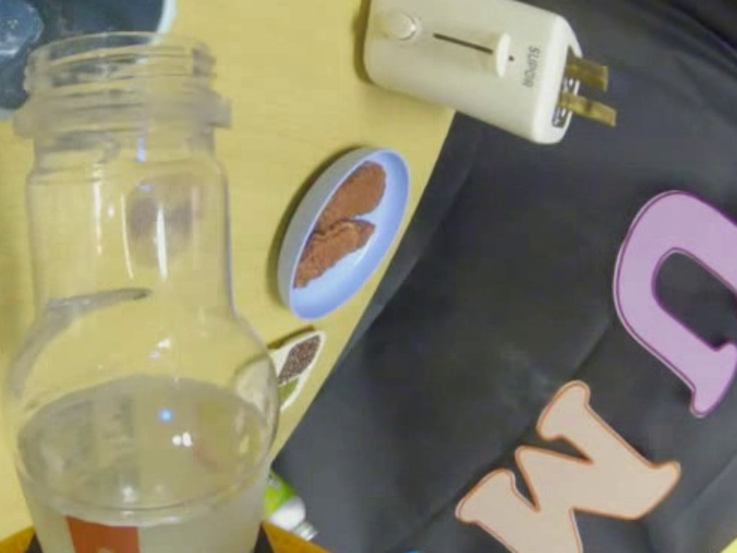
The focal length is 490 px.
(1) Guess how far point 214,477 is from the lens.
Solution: 8.1 cm
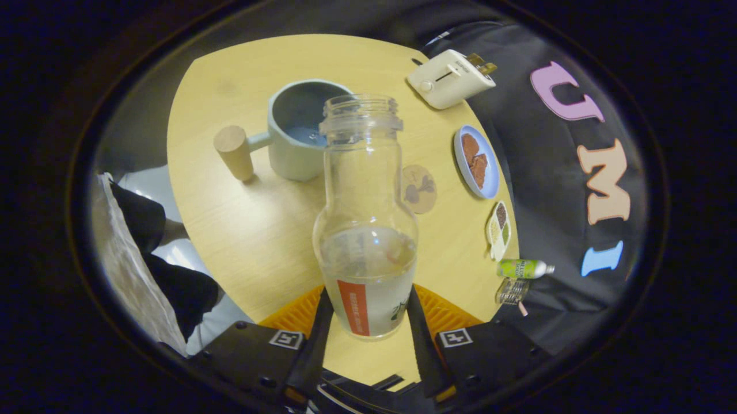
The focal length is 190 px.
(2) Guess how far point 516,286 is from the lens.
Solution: 43.0 cm
